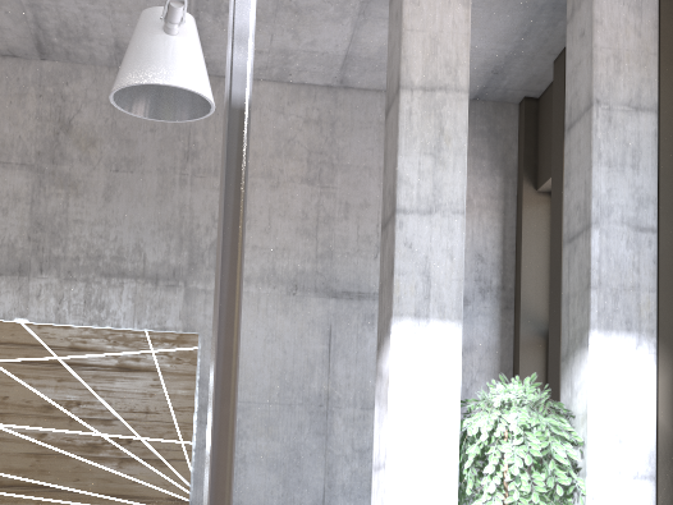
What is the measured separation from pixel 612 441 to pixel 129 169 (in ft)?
16.9

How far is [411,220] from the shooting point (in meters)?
6.39

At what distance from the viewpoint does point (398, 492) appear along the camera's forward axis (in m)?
6.03

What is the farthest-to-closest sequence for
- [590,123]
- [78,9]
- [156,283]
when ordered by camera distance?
[156,283], [78,9], [590,123]

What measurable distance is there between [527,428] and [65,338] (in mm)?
4617

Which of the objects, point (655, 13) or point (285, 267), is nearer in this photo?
point (655, 13)

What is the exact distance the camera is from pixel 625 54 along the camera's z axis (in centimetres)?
680

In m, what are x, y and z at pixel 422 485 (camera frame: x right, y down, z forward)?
(0.47, 1.28, 6.05)

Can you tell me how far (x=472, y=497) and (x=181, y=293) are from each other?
3.84 meters

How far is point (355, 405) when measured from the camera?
31.3ft

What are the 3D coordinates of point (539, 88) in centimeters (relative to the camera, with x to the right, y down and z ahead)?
(177, -141, 1001)

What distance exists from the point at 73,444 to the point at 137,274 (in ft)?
5.01

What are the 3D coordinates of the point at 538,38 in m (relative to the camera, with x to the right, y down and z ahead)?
(1.58, -1.66, 9.05)

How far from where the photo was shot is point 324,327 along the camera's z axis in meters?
9.66

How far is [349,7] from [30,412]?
13.4 ft

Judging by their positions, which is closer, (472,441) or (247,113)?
(247,113)

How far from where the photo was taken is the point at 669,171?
262 inches

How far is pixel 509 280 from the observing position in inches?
392

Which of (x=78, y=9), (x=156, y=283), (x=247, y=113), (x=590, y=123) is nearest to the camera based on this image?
(x=247, y=113)

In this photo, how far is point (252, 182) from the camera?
32.4ft

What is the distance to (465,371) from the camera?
31.9ft

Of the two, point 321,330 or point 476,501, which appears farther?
point 321,330

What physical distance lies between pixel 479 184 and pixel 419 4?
3.62 metres
